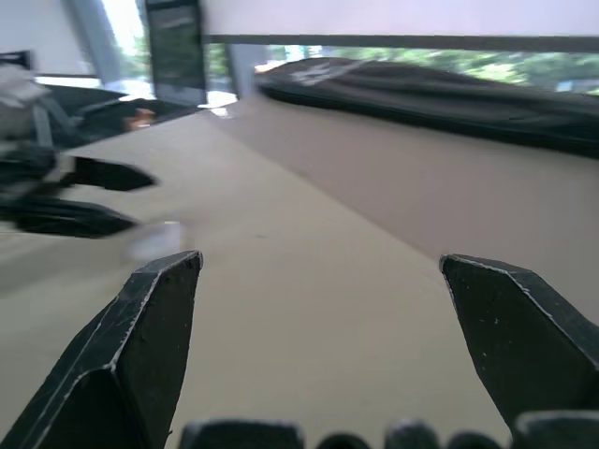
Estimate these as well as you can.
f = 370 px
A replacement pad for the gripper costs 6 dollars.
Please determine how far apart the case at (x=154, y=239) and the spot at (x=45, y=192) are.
About 9.9 centimetres.
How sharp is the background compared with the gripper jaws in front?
Blurrier than the jaws
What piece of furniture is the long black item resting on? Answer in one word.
Table
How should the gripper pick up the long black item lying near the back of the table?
Close the jaws gently across its narrow side and lift it slowly so it stays level.
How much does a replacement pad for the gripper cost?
A replacement pad costs 6 dollars.
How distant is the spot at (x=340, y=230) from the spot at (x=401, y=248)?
About 5.9 centimetres.
